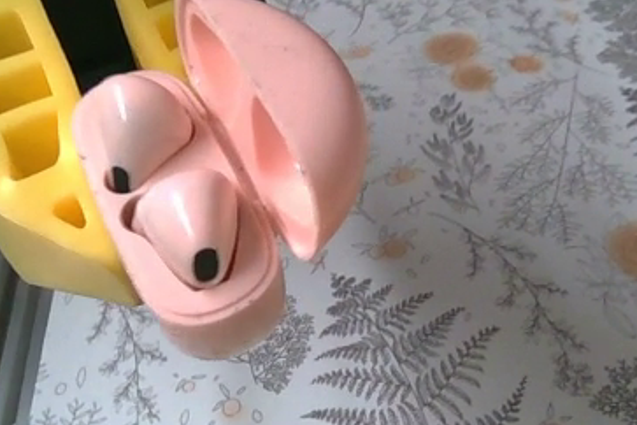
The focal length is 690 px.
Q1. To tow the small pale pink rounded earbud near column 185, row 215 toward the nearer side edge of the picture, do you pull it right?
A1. no

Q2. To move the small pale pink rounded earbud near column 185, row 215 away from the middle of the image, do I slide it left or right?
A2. left

